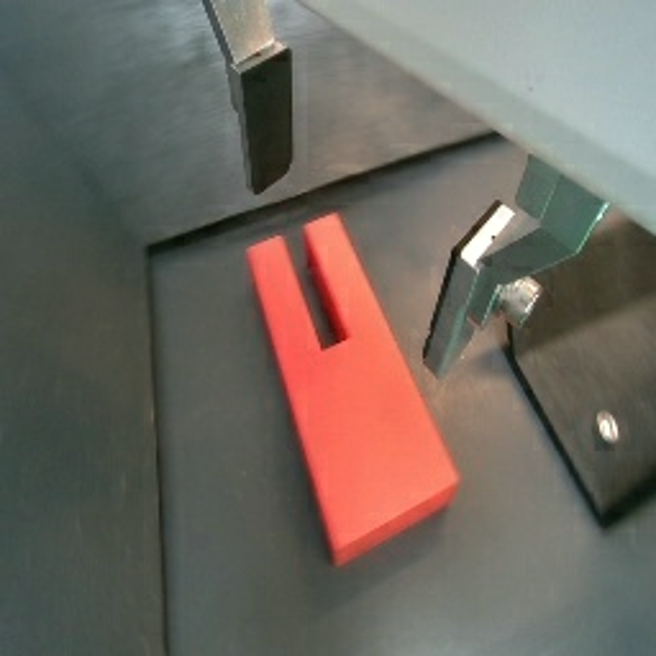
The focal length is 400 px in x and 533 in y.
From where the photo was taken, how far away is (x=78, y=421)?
19.1 centimetres

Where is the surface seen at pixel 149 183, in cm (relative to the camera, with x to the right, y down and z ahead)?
(-12.0, -7.8, 28.1)

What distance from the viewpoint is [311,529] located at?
0.20 meters

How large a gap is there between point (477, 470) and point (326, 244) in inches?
5.22

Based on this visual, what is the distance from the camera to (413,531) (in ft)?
0.65

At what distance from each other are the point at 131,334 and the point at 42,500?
0.09m

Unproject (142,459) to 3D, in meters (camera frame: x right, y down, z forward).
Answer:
(-0.092, 0.050, 0.207)

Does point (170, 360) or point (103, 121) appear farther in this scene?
point (103, 121)

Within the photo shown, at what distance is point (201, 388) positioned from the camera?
241mm

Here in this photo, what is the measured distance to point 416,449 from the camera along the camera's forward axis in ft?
0.63

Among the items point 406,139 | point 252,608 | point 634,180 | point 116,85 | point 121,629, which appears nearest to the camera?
point 634,180

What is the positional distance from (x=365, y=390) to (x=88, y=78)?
0.24 metres

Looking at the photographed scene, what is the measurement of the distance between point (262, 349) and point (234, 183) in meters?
0.10

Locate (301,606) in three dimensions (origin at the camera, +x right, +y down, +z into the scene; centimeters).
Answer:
(-0.9, 9.6, 18.5)

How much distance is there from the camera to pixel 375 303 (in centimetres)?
23.3

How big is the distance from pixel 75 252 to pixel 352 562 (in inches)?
8.06

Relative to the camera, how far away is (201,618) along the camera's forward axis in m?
0.18

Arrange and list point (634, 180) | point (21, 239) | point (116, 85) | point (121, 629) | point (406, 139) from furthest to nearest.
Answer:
point (406, 139) → point (116, 85) → point (21, 239) → point (121, 629) → point (634, 180)

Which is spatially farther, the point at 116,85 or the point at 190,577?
the point at 116,85

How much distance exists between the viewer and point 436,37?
0.223 ft

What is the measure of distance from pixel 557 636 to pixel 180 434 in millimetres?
200

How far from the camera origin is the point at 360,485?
0.607 feet

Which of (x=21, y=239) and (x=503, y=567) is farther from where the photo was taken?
(x=21, y=239)
